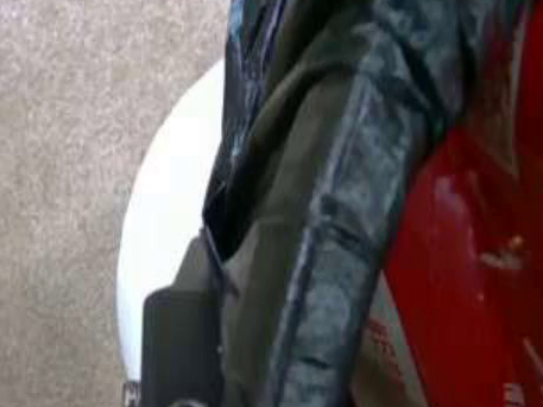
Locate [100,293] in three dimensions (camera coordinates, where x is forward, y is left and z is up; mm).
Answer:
(454, 138, -55)

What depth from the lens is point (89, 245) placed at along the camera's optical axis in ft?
1.514

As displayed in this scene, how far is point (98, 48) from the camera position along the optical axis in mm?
518

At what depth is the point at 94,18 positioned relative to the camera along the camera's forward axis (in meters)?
0.525

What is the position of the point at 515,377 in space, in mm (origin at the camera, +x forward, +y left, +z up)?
(141, -54, -30)

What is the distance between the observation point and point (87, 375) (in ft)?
1.412

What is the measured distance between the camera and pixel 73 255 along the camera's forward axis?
1.479 ft

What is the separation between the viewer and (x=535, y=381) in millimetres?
137

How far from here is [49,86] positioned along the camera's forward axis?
482mm

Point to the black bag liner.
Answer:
[313,245]

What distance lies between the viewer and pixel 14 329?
16.14 inches
